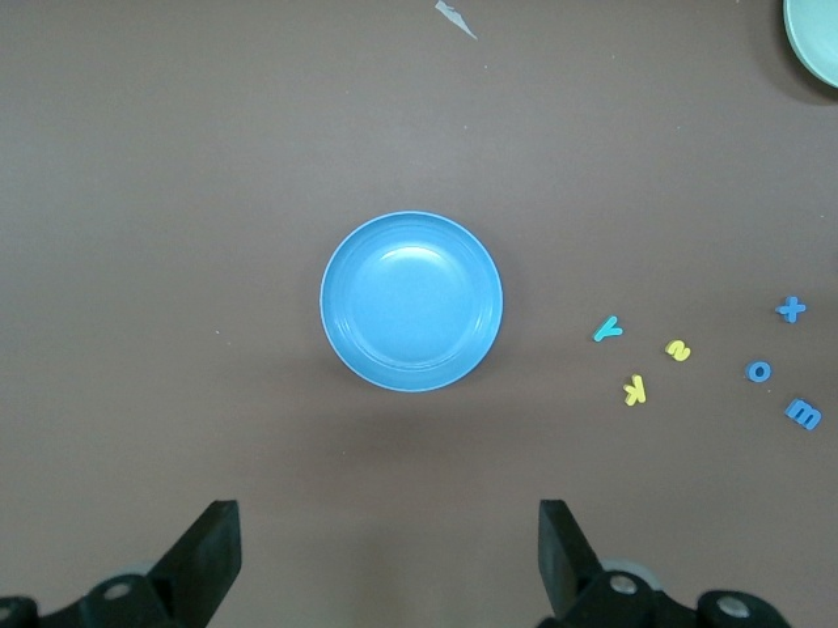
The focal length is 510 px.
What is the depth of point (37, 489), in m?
0.61
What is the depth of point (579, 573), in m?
0.11
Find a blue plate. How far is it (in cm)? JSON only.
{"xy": [411, 297], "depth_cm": 56.8}
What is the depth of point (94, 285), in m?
0.57
